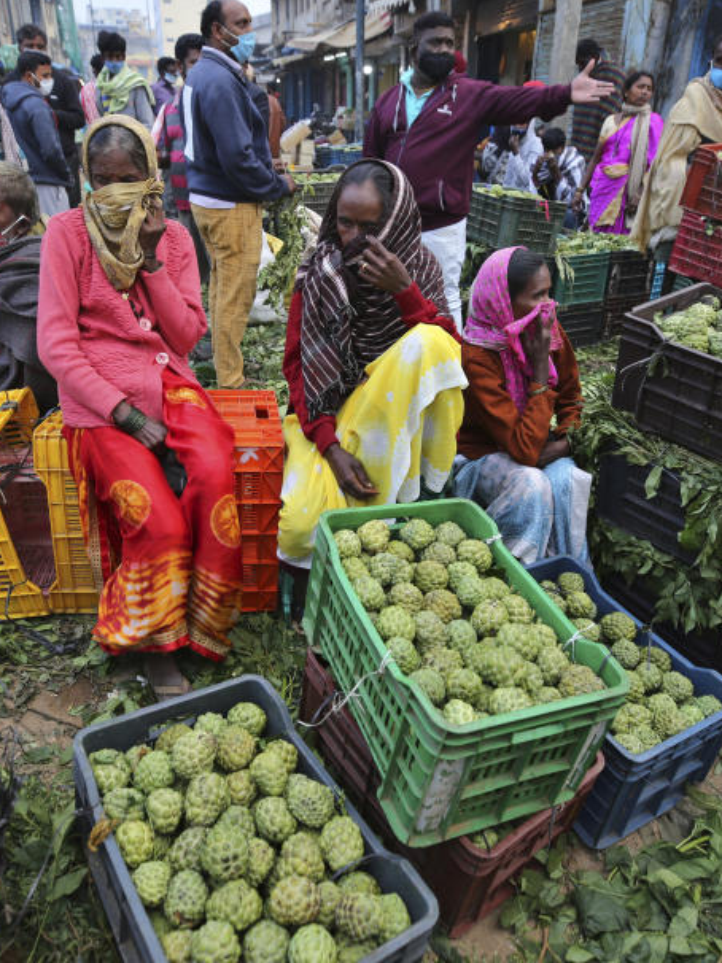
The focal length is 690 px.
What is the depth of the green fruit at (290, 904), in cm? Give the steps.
Edge pixels: (293, 874), (293, 928)
Real size ≈ 15.8 cm
Apparent size = 928 - 874 = 54 px
Distance = focal length * real size / apparent size = 690 * 15.8 / 54 = 201.9 cm
